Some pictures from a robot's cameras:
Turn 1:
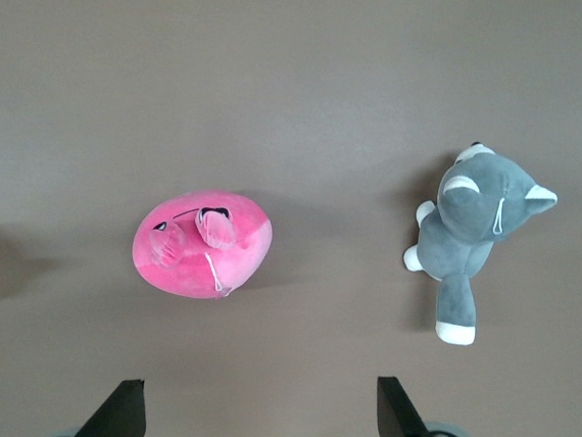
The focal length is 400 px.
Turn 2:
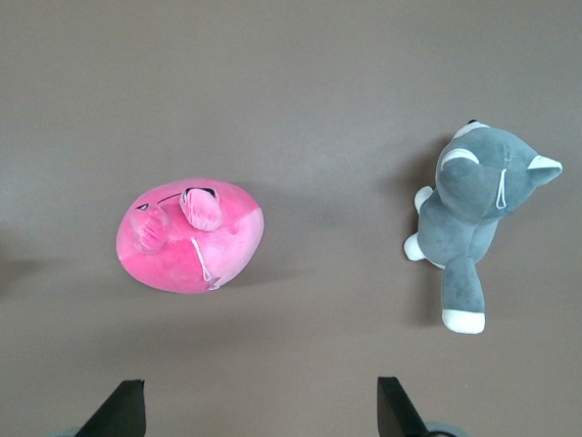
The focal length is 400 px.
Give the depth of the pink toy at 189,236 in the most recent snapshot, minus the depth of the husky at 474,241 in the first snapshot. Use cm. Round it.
-7cm.
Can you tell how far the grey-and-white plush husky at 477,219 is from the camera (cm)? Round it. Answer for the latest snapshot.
49cm.
